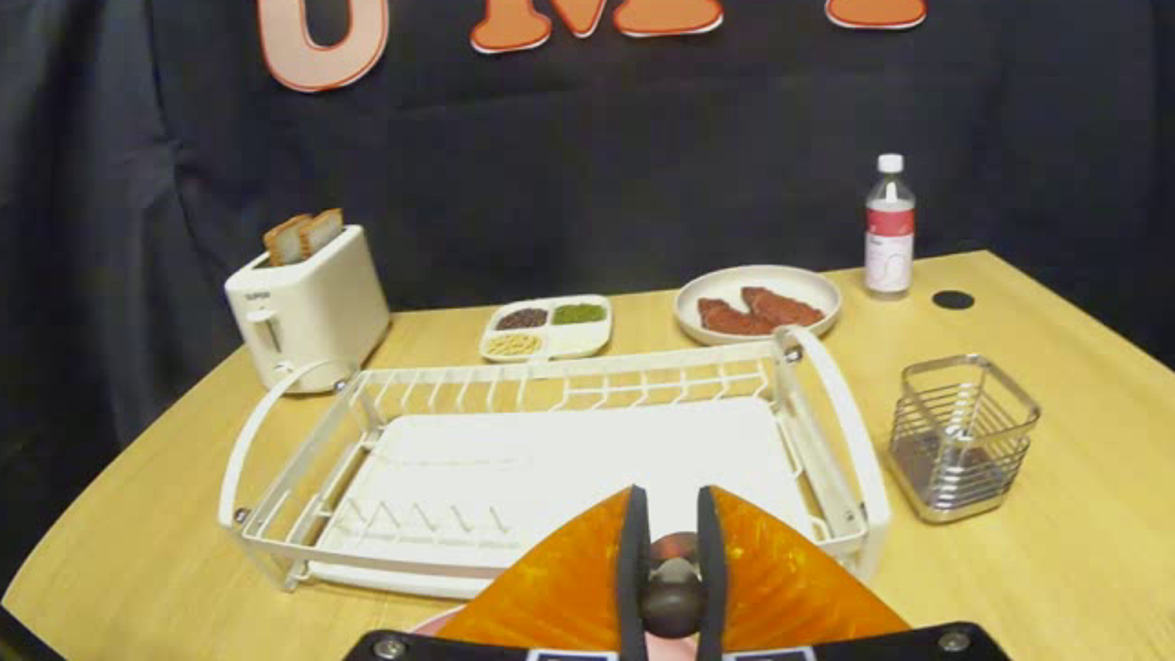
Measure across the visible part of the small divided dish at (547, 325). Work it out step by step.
Actual size ≈ 15.4 cm
Edge pixels: (481, 333), (611, 325)
Size in pixels = √((611 - 481)² + (333 - 325)²) = 130 px
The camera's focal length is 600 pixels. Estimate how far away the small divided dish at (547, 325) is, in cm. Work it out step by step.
Depth = focal length × actual size / size in pixels = 600 × 15.4 / 130 = 71.1 cm
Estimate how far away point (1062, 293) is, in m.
0.856
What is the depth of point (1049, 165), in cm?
79.8
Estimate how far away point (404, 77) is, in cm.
76.7
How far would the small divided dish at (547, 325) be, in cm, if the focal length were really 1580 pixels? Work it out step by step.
Depth = focal length × actual size / size in pixels = 1580 × 15.4 / 130 = 187.2 cm
